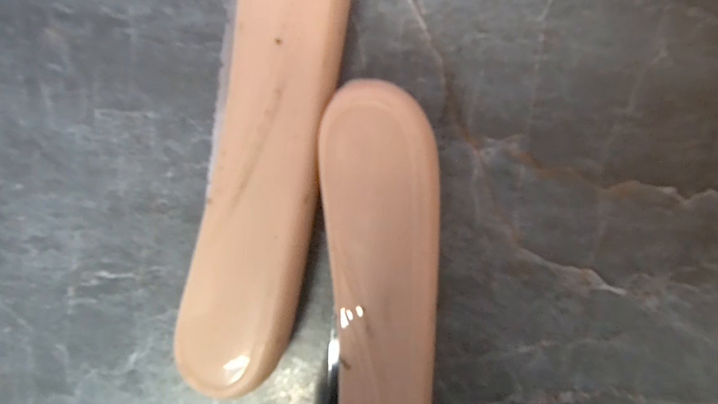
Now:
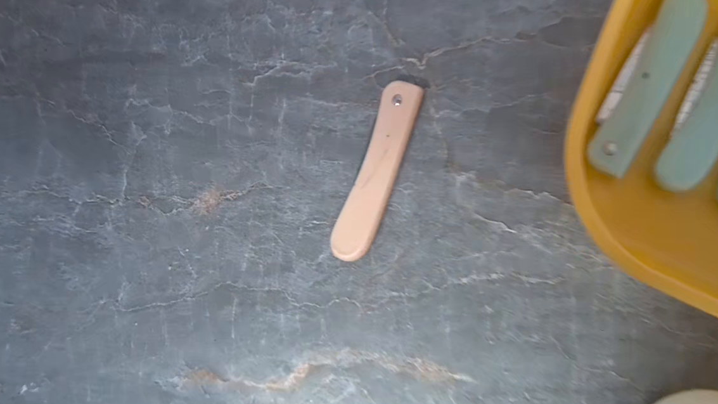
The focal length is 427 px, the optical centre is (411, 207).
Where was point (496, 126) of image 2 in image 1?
[585, 3]
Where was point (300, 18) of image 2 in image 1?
out of view
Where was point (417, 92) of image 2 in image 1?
out of view
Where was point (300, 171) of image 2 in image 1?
[43, 141]
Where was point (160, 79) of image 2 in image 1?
out of view
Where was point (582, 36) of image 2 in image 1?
out of view
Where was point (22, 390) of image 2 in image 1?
out of view
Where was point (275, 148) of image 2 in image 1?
out of view
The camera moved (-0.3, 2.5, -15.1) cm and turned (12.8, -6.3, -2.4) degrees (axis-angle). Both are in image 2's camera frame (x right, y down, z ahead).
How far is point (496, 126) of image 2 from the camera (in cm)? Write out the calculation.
Same point in image 1: (585, 3)
Lens distortion: small, but non-square pixels can throw off triangulation
Estimated depth ≈ 23.4 cm
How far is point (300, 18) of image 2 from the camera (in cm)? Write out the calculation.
Same point in image 1: out of view, so can't triangulate
Estimated depth ≈ 25.8 cm
